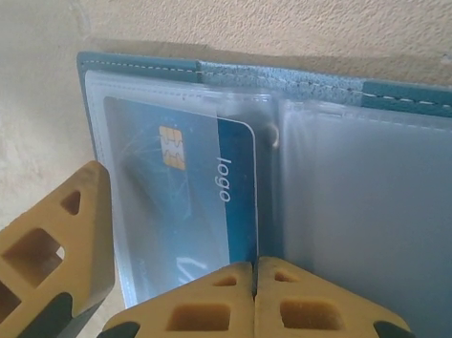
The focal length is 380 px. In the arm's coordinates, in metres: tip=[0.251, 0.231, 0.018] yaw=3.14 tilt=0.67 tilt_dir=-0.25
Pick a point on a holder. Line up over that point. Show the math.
Holder: pixel (428, 221)
Going straight down, the gripper lands at: (272, 266)
Error right in the image ≈ 0.036 m
Error up in the image ≈ 0.025 m
Image right, in the arm's axes = (cos(yaw), sin(yaw)) = (cos(3.14), sin(3.14)) = (-1.000, 0.002)
Image up, in the arm's axes = (-sin(yaw), cos(yaw)) = (-0.002, -1.000)
Move = error right × image right + error up × image up = 0.036 × (-1.000, 0.002) + 0.025 × (-0.002, -1.000) = (-0.036, -0.025) m
New position = tip + move = (0.251, 0.231) + (-0.036, -0.025) = (0.215, 0.206) m
Distance to move = √((-0.036)² + (-0.025)²) = 0.044 m
Lined up already (within 0.02 m)? 0.044 ≥ 0.02, so no
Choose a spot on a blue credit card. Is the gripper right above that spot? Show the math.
Blue credit card: pixel (180, 193)
Going straight down, the gripper lands at: (272, 266)
Error right in the image ≈ -0.030 m
Error up in the image ≈ 0.014 m
Image right, in the arm's axes = (cos(yaw), sin(yaw)) = (cos(3.14), sin(3.14)) = (-1.000, 0.002)
Image up, in the arm's axes = (-sin(yaw), cos(yaw)) = (-0.002, -1.000)
Move = error right × image right + error up × image up = -0.030 × (-1.000, 0.002) + 0.014 × (-0.002, -1.000) = (0.030, -0.014) m
New position = tip + move = (0.251, 0.231) + (0.030, -0.014) = (0.281, 0.217) m
Distance to move = √(0.030² + (-0.014)²) = 0.033 m
Lined up (within 0.02 m)? 0.033 ≥ 0.02, so no
